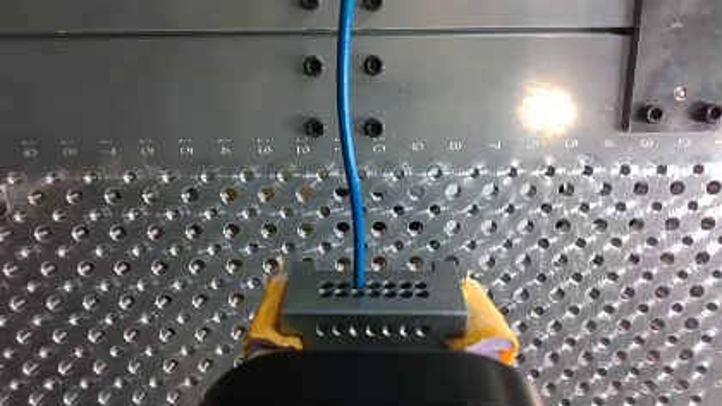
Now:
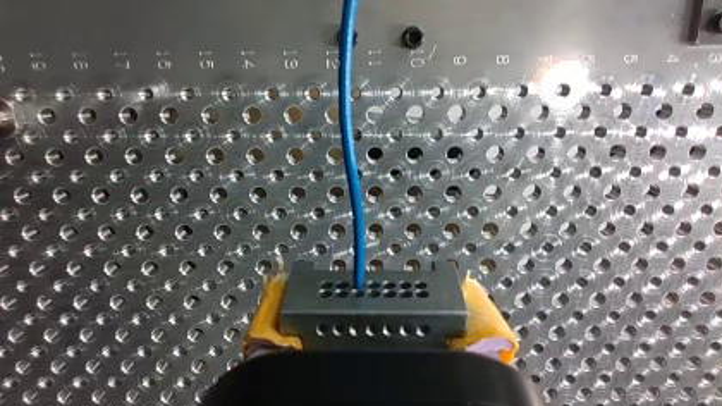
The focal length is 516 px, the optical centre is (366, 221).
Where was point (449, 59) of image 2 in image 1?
[407, 145]
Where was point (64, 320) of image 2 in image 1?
[50, 384]
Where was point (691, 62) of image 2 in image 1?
[626, 146]
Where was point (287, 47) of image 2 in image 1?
[261, 135]
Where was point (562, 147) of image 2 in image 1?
[511, 221]
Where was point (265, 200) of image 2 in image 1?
[241, 270]
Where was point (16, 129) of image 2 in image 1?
[8, 210]
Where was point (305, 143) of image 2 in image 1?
[278, 219]
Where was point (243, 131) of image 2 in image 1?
[220, 209]
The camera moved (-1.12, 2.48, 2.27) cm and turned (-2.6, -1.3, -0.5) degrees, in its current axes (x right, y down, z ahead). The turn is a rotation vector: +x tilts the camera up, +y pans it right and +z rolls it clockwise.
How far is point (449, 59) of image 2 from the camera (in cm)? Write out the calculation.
In image 1: (407, 145)
Lens distortion: small
With the camera's turn undone = (407, 145) rotated by (2.6, 1.3, 0.5) degrees = (420, 121)
Shift in y = 121 − 59 = 62 px
Pixels from centre = 121 − 221 = -100 px
Depth = (focal length × move down − pixels from centre × move ahead) ÷ shift = (516 × 2.48 − (-100) × 2.27) ÷ 62 = (1279.68 − (-227)) ÷ 62 = 1506.68 ÷ 62 = 24.3 cm
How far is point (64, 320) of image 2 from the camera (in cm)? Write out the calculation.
In image 1: (50, 384)
Lens distortion: small
With the camera's turn undone = (50, 384) rotated by (2.6, 1.3, 0.5) degrees = (69, 354)
Shift in y = 354 − 320 = 34 px
Pixels from centre = 354 − 221 = 133 px
Depth = (focal length × move down − pixels from centre × move ahead) ÷ shift = (516 × 2.48 − 133 × 2.27) ÷ 34 = (1279.68 − 301.91) ÷ 34 = 977.77 ÷ 34 = 28.8 cm
